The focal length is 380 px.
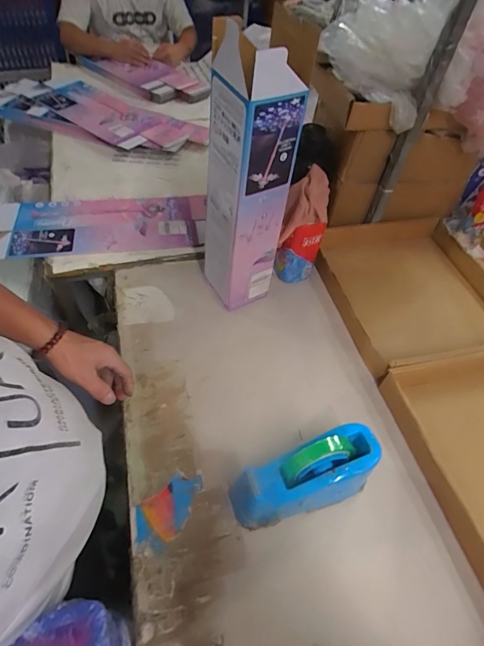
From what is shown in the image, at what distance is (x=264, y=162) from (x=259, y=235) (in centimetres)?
14.3

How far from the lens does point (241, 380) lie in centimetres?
70.1

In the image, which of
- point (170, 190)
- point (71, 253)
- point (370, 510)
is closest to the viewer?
point (370, 510)

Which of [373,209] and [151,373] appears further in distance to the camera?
[373,209]

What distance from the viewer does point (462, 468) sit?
63.0 centimetres

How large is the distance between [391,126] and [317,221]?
9.81 inches

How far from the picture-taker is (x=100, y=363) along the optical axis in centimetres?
50.8

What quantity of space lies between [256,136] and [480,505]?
64.2 centimetres

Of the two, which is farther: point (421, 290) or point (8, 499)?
point (421, 290)

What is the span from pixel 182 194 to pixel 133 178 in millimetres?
167

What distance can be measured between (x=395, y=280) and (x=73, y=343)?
72.4 centimetres

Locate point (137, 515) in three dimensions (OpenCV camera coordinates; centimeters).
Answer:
(-14.6, 26.7, 54.2)

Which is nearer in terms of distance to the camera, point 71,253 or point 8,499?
point 8,499

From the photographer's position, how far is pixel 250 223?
62.3 centimetres

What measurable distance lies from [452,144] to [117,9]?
5.497 ft

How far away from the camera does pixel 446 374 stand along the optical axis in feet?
2.334

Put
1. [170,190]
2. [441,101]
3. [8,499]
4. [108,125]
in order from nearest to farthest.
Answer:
[8,499]
[441,101]
[170,190]
[108,125]

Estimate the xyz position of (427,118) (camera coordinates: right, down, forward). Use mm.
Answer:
(367, -405, 747)

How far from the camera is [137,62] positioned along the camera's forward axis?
1564 mm

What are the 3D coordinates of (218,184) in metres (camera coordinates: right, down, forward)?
(-0.039, -0.228, 0.622)

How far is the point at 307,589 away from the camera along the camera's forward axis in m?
0.499

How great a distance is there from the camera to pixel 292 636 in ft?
1.530

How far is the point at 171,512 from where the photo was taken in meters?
0.550
